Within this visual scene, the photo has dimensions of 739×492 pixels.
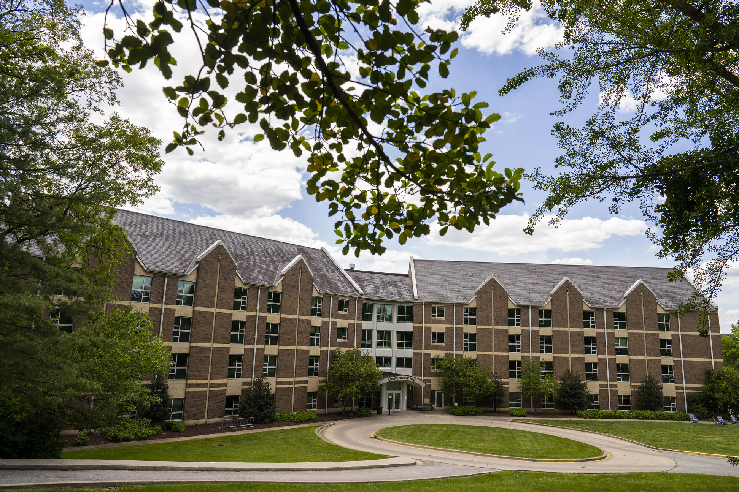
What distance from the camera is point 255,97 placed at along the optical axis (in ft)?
14.5

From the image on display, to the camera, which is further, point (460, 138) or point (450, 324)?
point (450, 324)

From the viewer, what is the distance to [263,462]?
18830 millimetres

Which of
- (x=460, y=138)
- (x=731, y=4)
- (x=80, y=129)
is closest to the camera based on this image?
(x=460, y=138)

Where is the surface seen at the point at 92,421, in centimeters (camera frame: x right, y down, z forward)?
(-1091, 695, 1715)

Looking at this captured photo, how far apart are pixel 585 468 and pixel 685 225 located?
48.7 ft

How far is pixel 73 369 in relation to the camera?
13674 mm

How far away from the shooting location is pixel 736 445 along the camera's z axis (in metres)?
27.4

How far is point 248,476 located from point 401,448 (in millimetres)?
10613

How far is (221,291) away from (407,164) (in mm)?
29079

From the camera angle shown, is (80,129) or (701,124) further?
(80,129)

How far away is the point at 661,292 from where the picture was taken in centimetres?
4411

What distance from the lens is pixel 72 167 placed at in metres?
15.1

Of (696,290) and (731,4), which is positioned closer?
(731,4)

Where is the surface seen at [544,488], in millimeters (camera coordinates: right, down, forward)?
(6408, 8890, 15701)

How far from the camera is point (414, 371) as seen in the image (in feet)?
133

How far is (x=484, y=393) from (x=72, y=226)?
33.9m

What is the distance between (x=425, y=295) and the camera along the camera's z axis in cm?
4230

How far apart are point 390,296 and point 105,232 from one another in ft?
89.9

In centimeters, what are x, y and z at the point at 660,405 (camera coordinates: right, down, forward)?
(2659, 1464, 3911)

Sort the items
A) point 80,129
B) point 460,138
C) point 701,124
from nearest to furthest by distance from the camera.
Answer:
point 460,138 → point 701,124 → point 80,129

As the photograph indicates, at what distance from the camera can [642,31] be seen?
10138 mm

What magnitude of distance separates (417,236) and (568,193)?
7.71 meters
